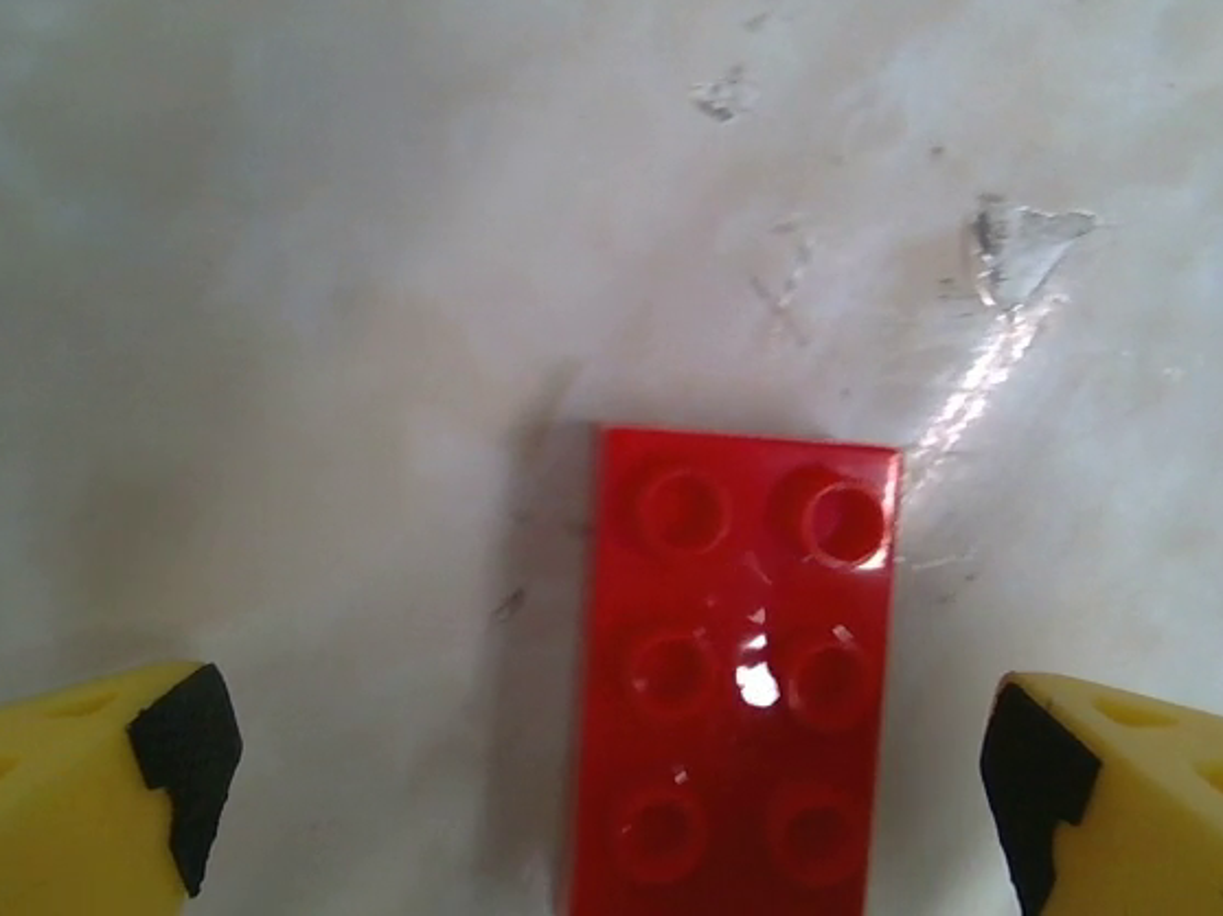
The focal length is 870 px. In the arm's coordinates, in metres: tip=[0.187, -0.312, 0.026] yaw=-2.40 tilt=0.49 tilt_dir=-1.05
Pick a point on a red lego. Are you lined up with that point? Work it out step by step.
Red lego: at (741, 564)
Going straight down, the gripper lands at: (606, 712)
Error right in the picture ≈ 0.013 m
Error up in the picture ≈ 0.017 m
Picture right, in the arm's axes = (cos(yaw), sin(yaw)) = (cos(-2.40), sin(-2.40)) = (-0.737, -0.675)
Picture up, in the arm's axes = (-sin(yaw), cos(yaw)) = (0.675, -0.737)
Move = error right · picture right + error up · picture up = 0.013 · (-0.737, -0.675) + 0.017 · (0.675, -0.737) = (0.002, -0.021) m
Target = tip + move = (0.187, -0.312) + (0.002, -0.021) = (0.189, -0.333) m
Length of the move = √(0.002² + (-0.021)²) = 0.021 m
Lined up (within 0.02 m)? 0.021 ≥ 0.02, so no
